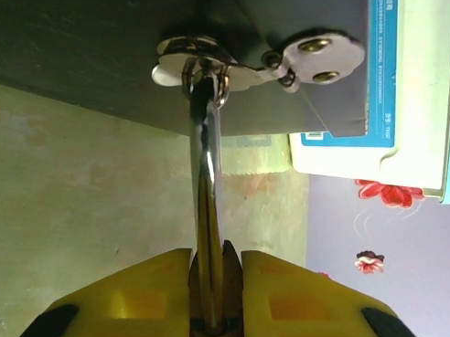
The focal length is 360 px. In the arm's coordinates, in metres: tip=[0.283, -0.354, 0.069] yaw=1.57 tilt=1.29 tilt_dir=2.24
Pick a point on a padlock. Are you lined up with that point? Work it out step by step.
Padlock: pixel (208, 190)
Where the gripper would land if lowered vertically: (61, 233)
Gap right in the image: about -0.023 m (as if seen from straight overhead; perspective puts the point's pixel right of the landing spot)
Gap up in the image: about 0.015 m
Image right, in the arm's axes = (cos(yaw), sin(yaw)) = (cos(1.57), sin(1.57)) = (0.001, 1.000)
Image up, in the arm's axes = (-sin(yaw), cos(yaw)) = (-1.000, 0.001)
Move = gap right * image right + gap up * image up = -0.023 * (0.001, 1.000) + 0.015 * (-1.000, 0.001) = (-0.015, -0.023) m
Goal = tip + move = (0.283, -0.354) + (-0.015, -0.023) = (0.268, -0.377) m
Distance to move = sqrt((-0.015)^2 + (-0.023)^2) = 0.027 m
Lined up (within 0.02 m)? 0.027 >= 0.02, so no
